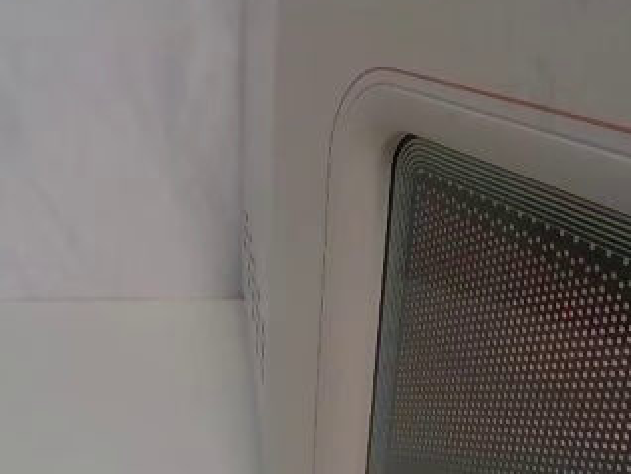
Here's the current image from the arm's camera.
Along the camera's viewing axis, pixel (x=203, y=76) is 51.5 centimeters out.
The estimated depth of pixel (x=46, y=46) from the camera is 49.5 centimeters.
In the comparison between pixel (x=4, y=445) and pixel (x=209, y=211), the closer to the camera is pixel (x=4, y=445).
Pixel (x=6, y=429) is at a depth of 39.4 centimeters.
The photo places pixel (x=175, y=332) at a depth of 51.5 centimeters.
